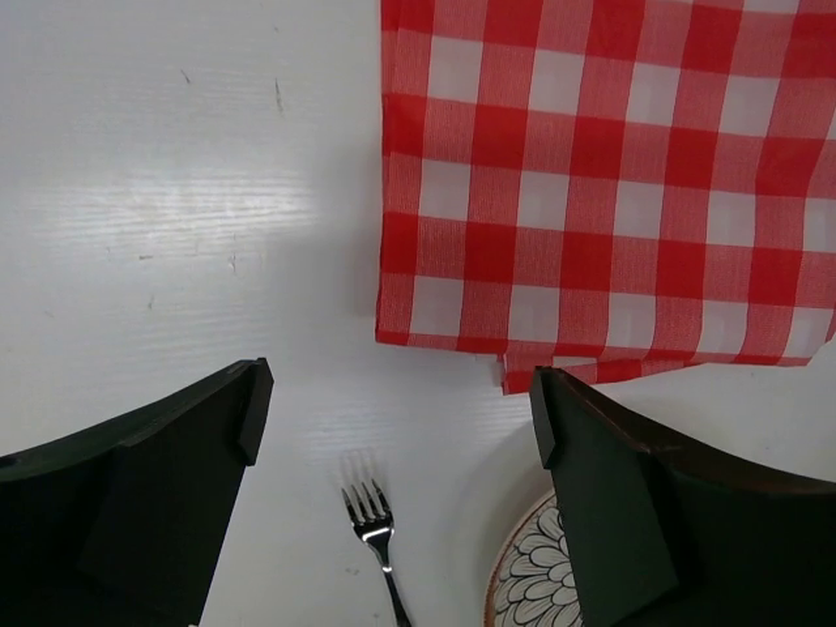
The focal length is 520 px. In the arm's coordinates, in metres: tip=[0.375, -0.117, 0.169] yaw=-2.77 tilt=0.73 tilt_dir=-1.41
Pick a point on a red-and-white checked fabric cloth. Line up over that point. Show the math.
Red-and-white checked fabric cloth: pixel (610, 169)
Spot straight below the gripper: (361, 301)
Gap right in the picture: about 0.142 m
Gap up in the picture: about 0.076 m
Picture right, in the arm's axes = (cos(yaw), sin(yaw)) = (cos(-2.77), sin(-2.77)) = (-0.932, -0.363)
Picture up, in the arm's axes = (-sin(yaw), cos(yaw)) = (0.363, -0.932)
Move = gap right * picture right + gap up * picture up = 0.142 * (-0.932, -0.363) + 0.076 * (0.363, -0.932) = (-0.105, -0.122) m
Goal = tip + move = (0.375, -0.117) + (-0.105, -0.122) = (0.270, -0.239) m
Distance to move = sqrt((-0.105)^2 + (-0.122)^2) = 0.161 m
Lined up before the move (within 0.02 m)? 0.161 >= 0.02, so no
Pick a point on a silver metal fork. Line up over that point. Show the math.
Silver metal fork: pixel (372, 525)
Spot straight below the gripper: (361, 301)
Gap right in the picture: about 0.005 m
Gap up in the picture: about -0.146 m
Picture right, in the arm's axes = (cos(yaw), sin(yaw)) = (cos(-2.77), sin(-2.77)) = (-0.932, -0.363)
Picture up, in the arm's axes = (-sin(yaw), cos(yaw)) = (0.363, -0.932)
Move = gap right * picture right + gap up * picture up = 0.005 * (-0.932, -0.363) + (-0.146) * (0.363, -0.932) = (-0.058, 0.134) m
Goal = tip + move = (0.375, -0.117) + (-0.058, 0.134) = (0.317, 0.017) m
Distance to move = sqrt((-0.058)^2 + 0.134^2) = 0.146 m
Lined up before the move (within 0.02 m)? 0.146 >= 0.02, so no
